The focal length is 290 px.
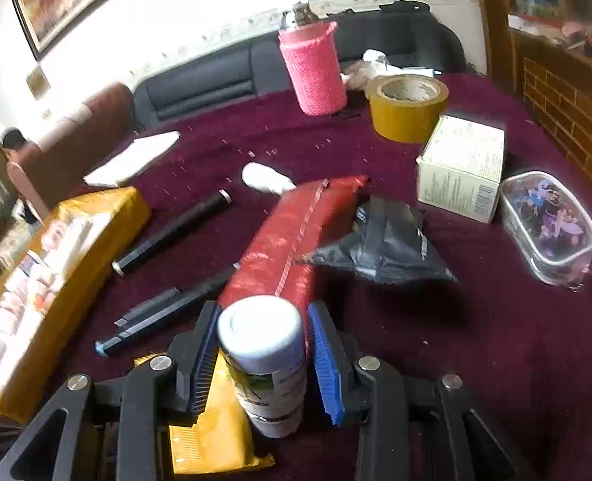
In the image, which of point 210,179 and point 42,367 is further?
point 210,179

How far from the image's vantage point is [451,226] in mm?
202

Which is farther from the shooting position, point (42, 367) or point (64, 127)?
point (64, 127)

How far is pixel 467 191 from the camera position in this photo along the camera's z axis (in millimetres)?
188

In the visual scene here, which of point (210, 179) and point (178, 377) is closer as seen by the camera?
point (178, 377)

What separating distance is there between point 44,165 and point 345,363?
1.532 meters

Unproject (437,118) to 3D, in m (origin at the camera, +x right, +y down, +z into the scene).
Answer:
(0.164, -0.135, 0.272)

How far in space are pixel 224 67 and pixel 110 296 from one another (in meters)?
1.325

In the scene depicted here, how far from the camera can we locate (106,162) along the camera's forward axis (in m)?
0.556

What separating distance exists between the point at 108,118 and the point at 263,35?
39.92 inches

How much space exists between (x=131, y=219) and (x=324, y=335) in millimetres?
291

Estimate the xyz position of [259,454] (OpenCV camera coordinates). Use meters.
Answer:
(-0.016, 0.117, 0.122)

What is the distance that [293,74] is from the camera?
0.367 m

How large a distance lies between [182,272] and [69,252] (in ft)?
0.709

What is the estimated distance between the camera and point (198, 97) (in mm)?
1285

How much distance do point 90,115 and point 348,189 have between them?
1.660 m

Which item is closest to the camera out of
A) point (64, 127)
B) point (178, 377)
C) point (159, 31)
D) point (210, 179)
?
point (178, 377)

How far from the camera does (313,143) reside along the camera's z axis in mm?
344

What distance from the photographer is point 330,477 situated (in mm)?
106

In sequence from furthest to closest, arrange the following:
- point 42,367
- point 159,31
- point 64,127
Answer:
point 159,31, point 64,127, point 42,367

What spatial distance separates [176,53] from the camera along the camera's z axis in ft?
4.324

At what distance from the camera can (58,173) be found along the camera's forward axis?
40.13 inches

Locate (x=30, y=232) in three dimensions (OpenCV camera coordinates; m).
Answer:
(-1.654, -0.047, 1.204)
